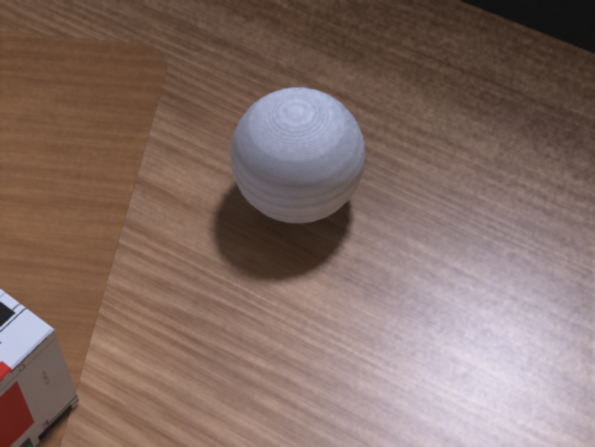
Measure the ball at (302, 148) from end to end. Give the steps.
True span ≈ 5.5 cm
Edge pixels: (249, 202), (344, 107)
Span in pixels = √((344 - 249)² + (202 - 107)²) = 134 px
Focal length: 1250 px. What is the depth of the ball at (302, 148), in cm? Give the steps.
Depth = focal length × true span / span in pixels = 1250 × 5.5 / 134 = 51.3 cm
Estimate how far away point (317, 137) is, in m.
0.50
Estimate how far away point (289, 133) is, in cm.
49.9
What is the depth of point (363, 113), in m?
0.58
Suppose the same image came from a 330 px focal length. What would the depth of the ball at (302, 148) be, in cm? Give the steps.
Depth = focal length × true span / span in pixels = 330 × 5.5 / 134 = 13.5 cm
